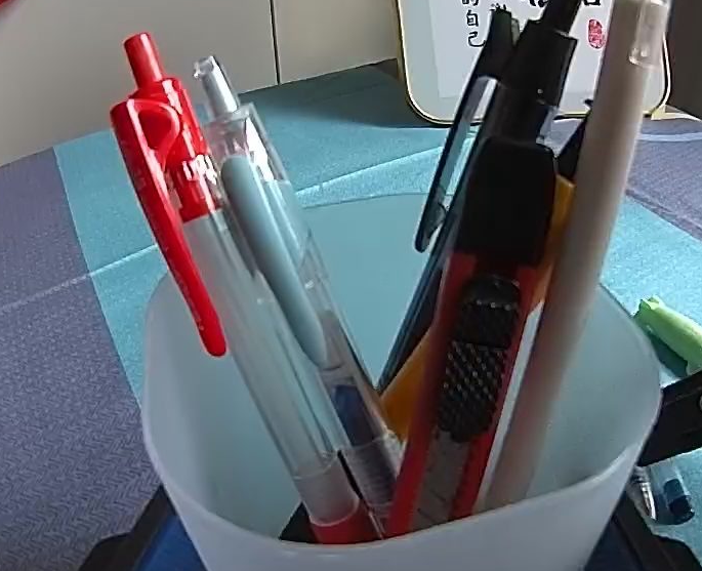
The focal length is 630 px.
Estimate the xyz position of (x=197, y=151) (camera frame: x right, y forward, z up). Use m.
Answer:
(-0.024, 0.095, 0.021)

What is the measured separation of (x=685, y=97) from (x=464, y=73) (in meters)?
0.645

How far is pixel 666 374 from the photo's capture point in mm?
201

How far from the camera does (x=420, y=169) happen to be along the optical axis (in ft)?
1.081

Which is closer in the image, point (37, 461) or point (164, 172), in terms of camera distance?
point (164, 172)

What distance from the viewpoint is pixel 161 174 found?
0.301ft

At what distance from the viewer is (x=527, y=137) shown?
83 mm

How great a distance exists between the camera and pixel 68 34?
0.538m

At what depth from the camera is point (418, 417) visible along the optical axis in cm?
9.4

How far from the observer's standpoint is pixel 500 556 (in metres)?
0.071

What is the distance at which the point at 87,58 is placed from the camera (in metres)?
0.561

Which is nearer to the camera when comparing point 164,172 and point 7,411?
point 164,172

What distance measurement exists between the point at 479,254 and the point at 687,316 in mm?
183

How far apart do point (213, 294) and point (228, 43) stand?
60.1 cm

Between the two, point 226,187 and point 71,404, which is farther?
point 71,404

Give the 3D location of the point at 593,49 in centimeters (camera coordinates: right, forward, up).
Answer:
(16.0, 38.0, 16.1)

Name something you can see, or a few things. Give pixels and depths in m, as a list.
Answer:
- frosted white cup (397, 569): 0.067 m
- white pen (602, 219): 0.080 m

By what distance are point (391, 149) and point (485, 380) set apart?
0.282 meters
